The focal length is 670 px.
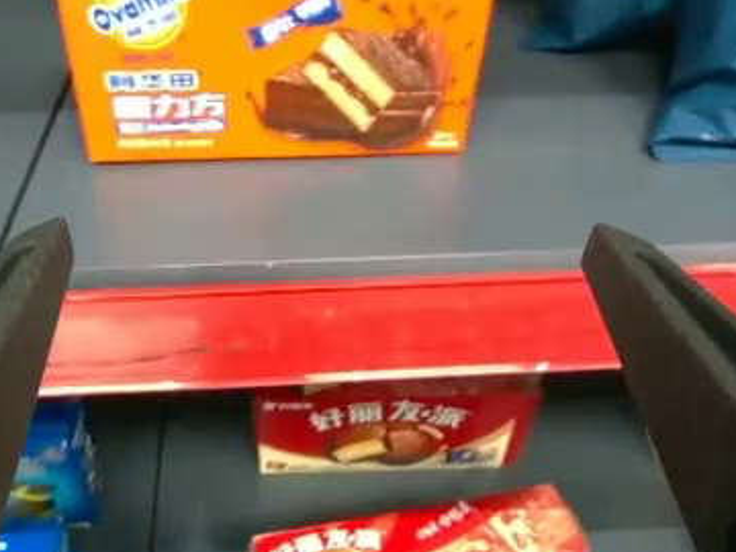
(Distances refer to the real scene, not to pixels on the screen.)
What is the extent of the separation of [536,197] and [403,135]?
0.066 metres

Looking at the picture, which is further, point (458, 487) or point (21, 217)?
point (458, 487)

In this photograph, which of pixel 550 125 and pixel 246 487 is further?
pixel 246 487

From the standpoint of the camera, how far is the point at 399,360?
0.271 metres

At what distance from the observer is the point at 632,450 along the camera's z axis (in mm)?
722

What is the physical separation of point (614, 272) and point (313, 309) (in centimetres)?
15.2

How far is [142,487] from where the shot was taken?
62.9 cm

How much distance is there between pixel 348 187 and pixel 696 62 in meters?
0.191

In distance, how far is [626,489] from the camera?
27.27 inches

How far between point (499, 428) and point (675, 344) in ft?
1.927

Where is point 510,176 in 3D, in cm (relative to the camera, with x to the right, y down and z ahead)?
(6.4, -4.6, 31.9)

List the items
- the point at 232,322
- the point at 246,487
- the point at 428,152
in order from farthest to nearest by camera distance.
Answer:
the point at 246,487, the point at 428,152, the point at 232,322

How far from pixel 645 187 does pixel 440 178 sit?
0.093 metres

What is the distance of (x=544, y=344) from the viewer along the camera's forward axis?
0.911 ft

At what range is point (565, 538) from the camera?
1.724 feet

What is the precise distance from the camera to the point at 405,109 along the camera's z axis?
1.021 feet

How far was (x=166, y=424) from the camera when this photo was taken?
67.6 centimetres

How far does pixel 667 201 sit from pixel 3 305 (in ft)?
0.951

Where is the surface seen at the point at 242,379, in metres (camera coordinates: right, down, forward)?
(-0.050, 0.041, 0.263)

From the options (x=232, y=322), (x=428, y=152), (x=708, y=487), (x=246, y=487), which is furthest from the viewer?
(x=246, y=487)

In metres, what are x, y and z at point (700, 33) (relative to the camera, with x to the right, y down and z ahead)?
(0.164, -0.121, 0.353)

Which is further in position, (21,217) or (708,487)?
(21,217)

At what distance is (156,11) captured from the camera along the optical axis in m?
0.264
